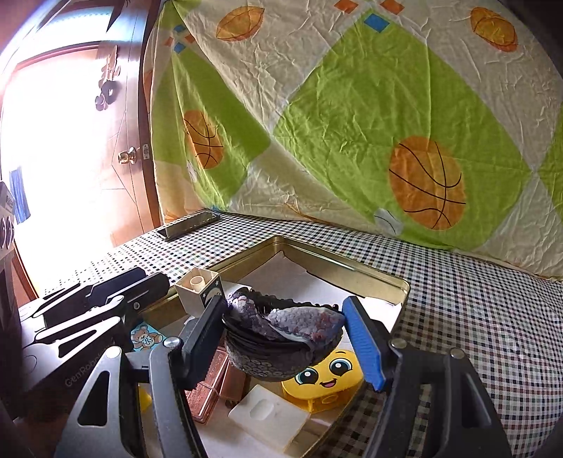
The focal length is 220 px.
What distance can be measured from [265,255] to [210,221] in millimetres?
266

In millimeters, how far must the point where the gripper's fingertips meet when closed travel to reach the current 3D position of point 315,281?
160

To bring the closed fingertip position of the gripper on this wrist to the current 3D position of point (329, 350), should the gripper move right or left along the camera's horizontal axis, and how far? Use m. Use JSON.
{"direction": "right", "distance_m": 0.023}

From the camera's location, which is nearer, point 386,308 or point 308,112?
point 386,308

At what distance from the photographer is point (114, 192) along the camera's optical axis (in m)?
0.783

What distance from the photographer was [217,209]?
55.7cm

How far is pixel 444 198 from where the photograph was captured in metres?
0.291

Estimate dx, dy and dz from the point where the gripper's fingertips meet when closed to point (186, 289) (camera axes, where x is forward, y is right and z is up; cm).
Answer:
(3.7, -8.4, -0.3)

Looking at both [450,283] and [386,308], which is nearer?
[386,308]

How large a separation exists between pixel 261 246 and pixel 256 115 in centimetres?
29.9

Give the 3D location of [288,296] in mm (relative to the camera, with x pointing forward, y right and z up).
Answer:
(259, 6, -65)

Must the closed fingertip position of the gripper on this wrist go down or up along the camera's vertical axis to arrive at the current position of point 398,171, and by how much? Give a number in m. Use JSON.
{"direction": "up", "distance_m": 0.158}

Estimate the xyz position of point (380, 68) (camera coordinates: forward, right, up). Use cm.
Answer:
(24.8, 16.3, 29.3)

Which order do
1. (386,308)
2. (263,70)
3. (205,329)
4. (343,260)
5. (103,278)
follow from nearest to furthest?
(205,329) < (386,308) < (343,260) < (103,278) < (263,70)

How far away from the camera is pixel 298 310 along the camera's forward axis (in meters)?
0.109

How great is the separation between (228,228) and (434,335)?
0.440 m

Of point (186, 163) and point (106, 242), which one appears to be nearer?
point (186, 163)

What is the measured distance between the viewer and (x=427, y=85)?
8.79 inches

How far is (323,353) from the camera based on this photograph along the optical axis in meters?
0.100

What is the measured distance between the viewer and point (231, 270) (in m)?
0.264

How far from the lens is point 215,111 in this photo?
16.99 inches

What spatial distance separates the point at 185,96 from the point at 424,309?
2.239 feet

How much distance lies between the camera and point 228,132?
17.51 inches

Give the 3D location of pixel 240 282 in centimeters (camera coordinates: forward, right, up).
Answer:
(27.5, -5.7, -5.2)

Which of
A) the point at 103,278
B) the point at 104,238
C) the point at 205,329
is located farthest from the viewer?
the point at 104,238

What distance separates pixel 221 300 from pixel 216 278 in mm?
79

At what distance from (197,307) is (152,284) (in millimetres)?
55
